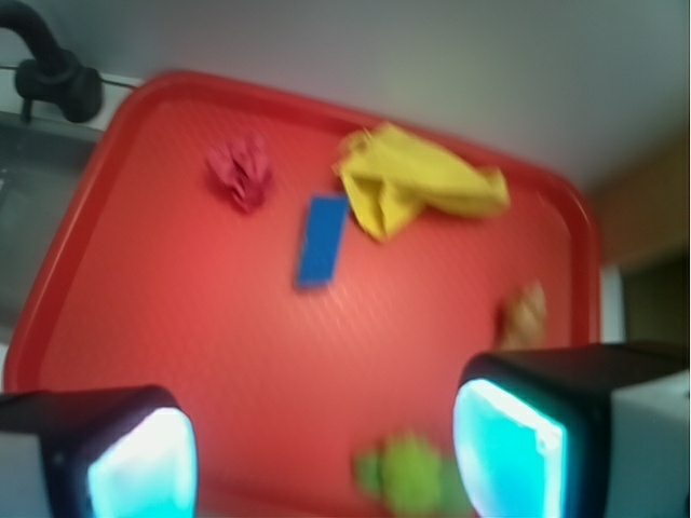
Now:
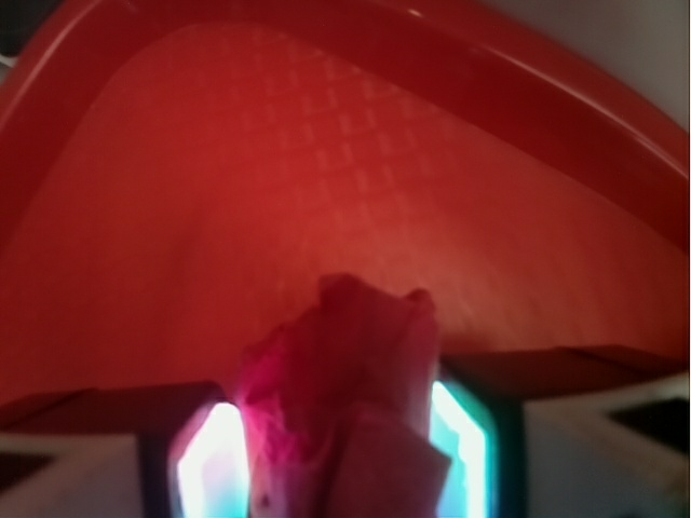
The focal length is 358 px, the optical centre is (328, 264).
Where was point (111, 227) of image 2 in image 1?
[158, 169]
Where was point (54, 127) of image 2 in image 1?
[127, 141]
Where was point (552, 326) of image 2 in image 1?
[306, 165]
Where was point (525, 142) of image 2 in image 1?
[285, 117]
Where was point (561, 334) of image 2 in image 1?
[309, 166]
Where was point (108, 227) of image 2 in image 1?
[157, 169]
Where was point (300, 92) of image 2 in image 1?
[212, 116]
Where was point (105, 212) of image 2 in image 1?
[154, 165]
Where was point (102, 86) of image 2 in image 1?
[140, 126]
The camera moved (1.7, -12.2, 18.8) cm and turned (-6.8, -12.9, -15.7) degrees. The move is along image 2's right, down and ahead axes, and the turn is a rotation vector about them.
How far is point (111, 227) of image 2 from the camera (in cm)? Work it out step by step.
Match in image 1: (158, 169)
Lens distortion: small
With the camera's turn undone = (158, 169) rotated by (6.8, 12.9, 15.7) degrees = (279, 99)
Disparity in x = 279 - 111 = 168 px
Pixels from centre = 279 - 328 = -49 px
Depth = (focal length × move right - pixels from centre × move ahead) / disparity = (358 × 1.7 - (-49) × 18.8) / 168 = (608.6 - (-921.2)) / 168 = 1529.8 / 168 = 9.1 cm
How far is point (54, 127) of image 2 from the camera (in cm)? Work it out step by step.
Match in image 1: (127, 141)
Lens distortion: too large to triangulate
Depth by eye ≈ 9.4 cm
